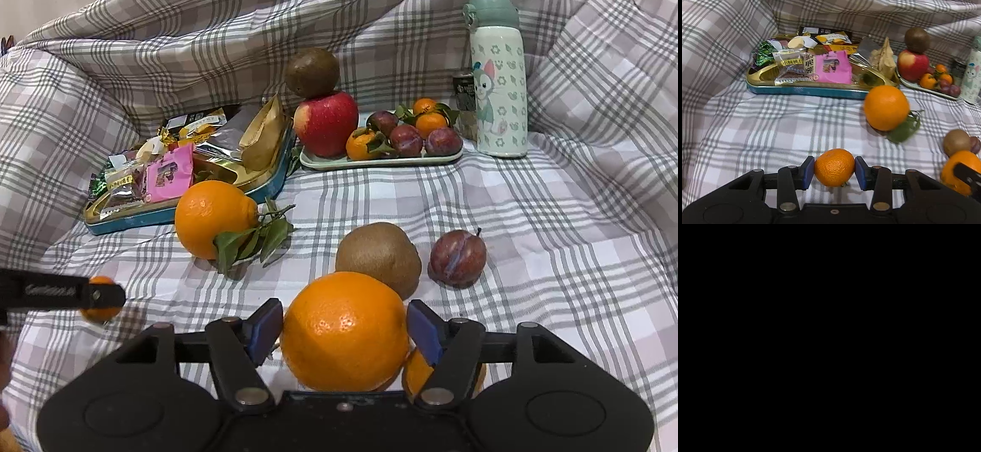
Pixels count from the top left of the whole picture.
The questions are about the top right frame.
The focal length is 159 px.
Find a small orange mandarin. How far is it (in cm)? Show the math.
Position in the image: (834, 167)
Opposite edges: (834, 148), (834, 187)
Size in the image = 187 - 148 = 39 px
Real size ~ 3.4 cm
Distance = focal length * real size / size in the image = 159 * 3.4 / 39 = 13.9 cm
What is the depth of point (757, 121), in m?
0.229
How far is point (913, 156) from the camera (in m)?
0.218
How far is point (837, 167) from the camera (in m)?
0.127
